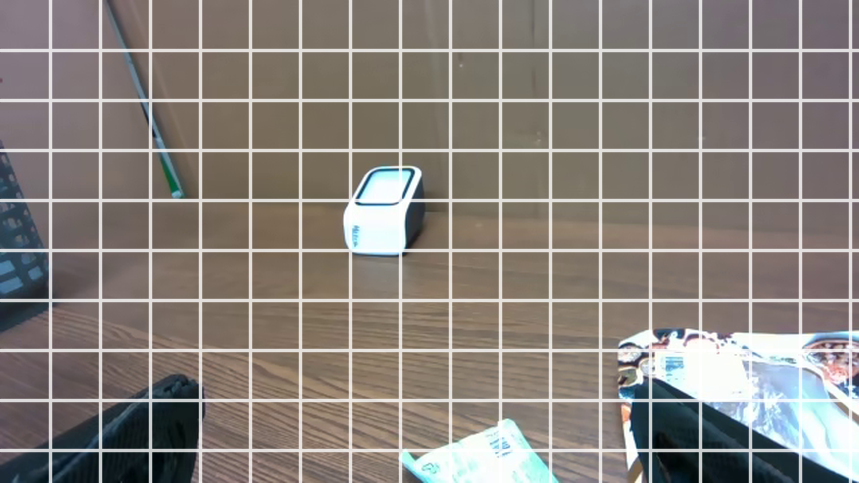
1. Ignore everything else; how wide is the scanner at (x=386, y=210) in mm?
The scanner at (x=386, y=210): about 113 millimetres.
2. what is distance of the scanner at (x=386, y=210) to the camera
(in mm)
The depth is 564 millimetres.
